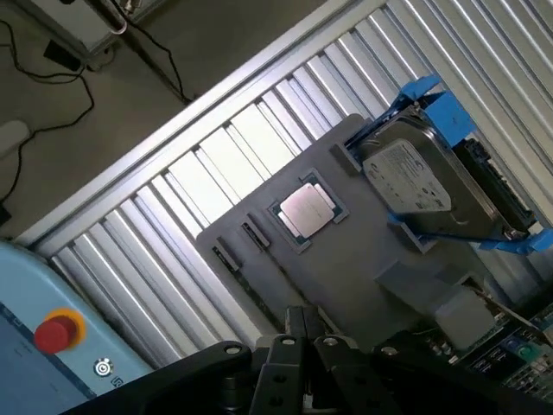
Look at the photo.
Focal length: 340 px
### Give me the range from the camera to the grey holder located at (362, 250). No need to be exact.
13 in.

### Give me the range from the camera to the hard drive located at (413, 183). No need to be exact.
10 in.

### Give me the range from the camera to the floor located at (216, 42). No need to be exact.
46 in.

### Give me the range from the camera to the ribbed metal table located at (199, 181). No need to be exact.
14 in.

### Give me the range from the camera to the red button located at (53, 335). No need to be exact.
11 in.

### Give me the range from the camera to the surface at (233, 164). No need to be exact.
14 in.

